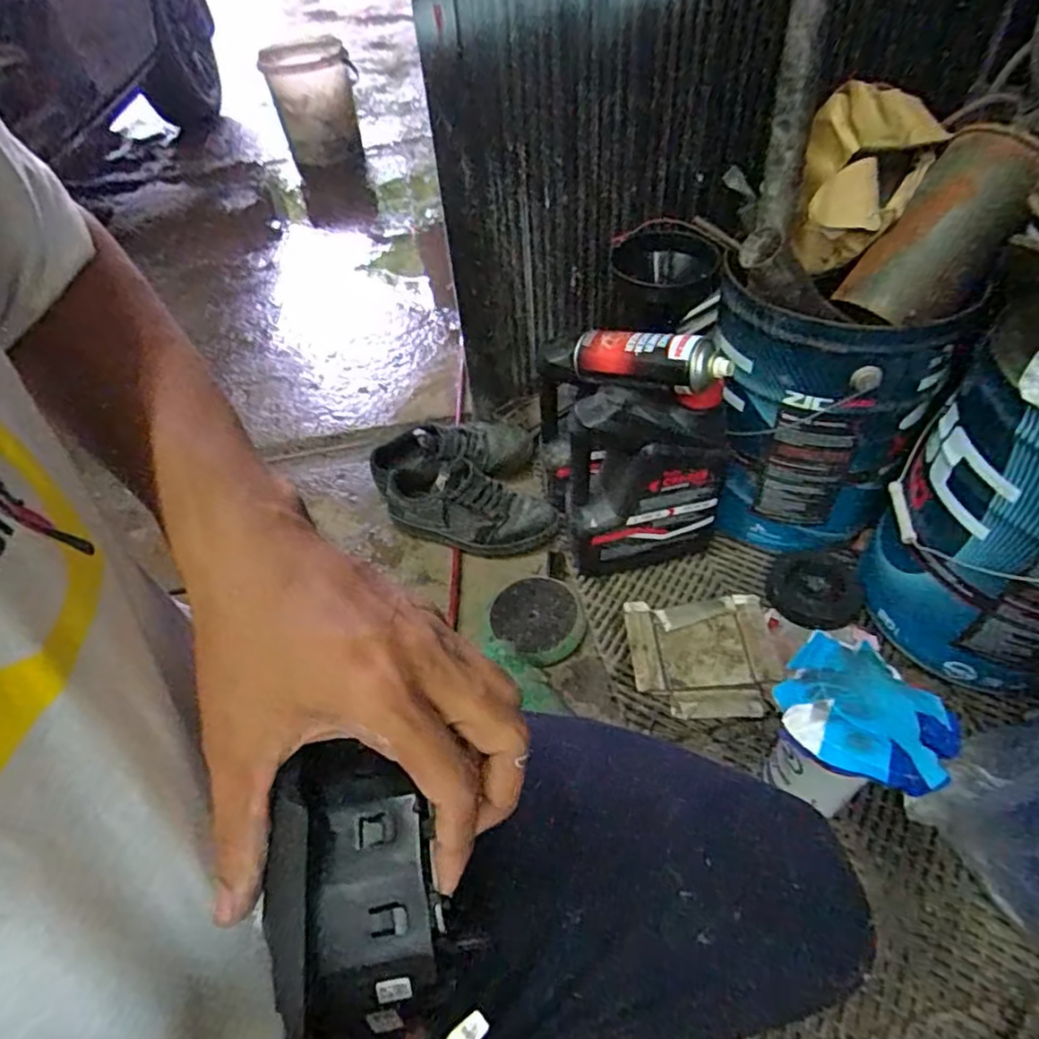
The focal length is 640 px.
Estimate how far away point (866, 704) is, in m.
0.535
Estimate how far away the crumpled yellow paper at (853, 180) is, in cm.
73.3
